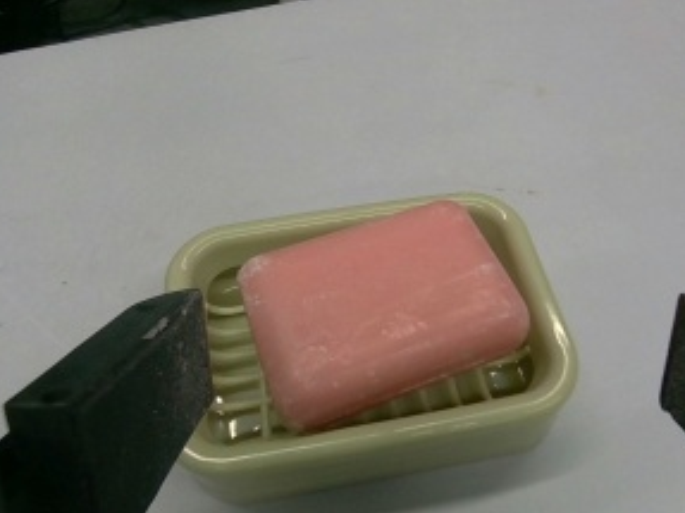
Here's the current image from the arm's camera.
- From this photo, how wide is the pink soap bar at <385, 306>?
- About 51 mm.
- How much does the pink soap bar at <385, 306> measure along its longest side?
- About 74 mm.
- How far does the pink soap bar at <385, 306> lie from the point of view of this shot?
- About 146 mm.
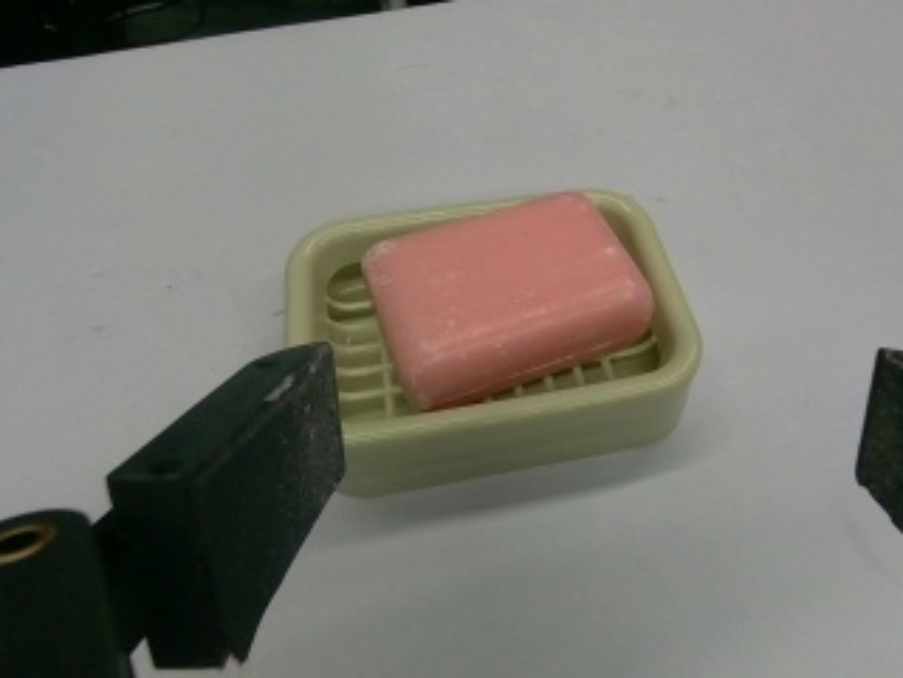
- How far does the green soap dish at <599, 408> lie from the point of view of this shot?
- About 173 mm.
